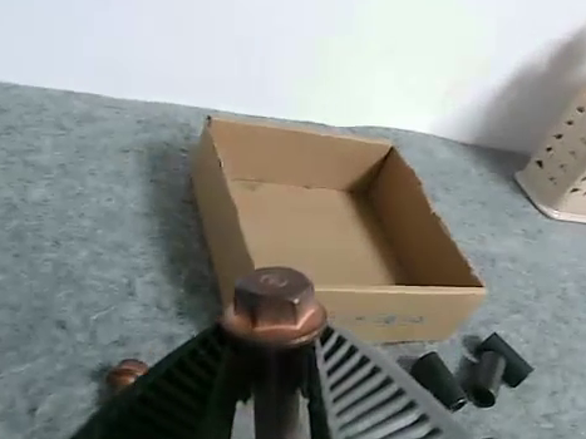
Question: distance camera the spot at (299, 265)
Answer: 37.8 centimetres

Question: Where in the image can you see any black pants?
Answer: Not in frame

Question: Guess how far the spot at (528, 405) is from the lens.
Answer: 36.0 centimetres

